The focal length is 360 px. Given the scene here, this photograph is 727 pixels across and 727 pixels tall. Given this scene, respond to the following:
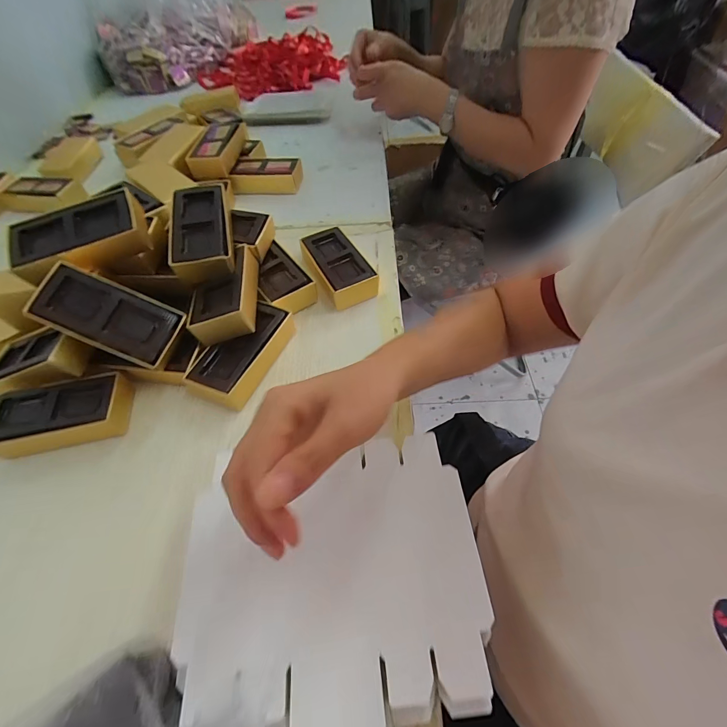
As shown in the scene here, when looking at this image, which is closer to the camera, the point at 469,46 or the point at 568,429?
the point at 568,429

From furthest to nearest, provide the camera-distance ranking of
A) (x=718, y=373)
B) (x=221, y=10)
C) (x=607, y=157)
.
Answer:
(x=221, y=10) → (x=607, y=157) → (x=718, y=373)

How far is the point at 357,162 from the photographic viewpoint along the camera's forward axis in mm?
632

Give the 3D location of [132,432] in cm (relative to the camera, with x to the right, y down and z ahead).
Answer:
(-22.4, 6.7, 35.3)

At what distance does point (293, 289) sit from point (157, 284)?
14.5 cm

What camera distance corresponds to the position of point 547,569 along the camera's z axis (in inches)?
9.15

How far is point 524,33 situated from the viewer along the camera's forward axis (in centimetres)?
51.0

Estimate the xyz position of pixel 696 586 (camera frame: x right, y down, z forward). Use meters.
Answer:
(0.137, 0.092, 0.150)

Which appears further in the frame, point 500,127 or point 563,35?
point 500,127

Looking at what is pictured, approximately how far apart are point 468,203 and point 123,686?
0.85 metres

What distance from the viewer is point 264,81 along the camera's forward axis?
85.5 cm

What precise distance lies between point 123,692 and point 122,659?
0.067 feet

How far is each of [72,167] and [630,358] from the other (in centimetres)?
101.8

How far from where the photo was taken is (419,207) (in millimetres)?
909

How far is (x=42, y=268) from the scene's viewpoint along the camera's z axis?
33.0 cm

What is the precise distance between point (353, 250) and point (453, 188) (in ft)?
1.45

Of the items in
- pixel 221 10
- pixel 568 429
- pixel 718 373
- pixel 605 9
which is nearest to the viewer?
pixel 718 373

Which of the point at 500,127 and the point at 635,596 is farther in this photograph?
the point at 500,127

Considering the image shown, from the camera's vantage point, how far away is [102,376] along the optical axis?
356 millimetres

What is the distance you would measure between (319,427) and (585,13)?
0.62 metres

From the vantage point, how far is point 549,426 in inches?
10.15

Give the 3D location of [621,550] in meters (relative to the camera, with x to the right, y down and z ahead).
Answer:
(0.130, 0.094, 0.184)

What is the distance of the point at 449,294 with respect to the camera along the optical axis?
80.0cm
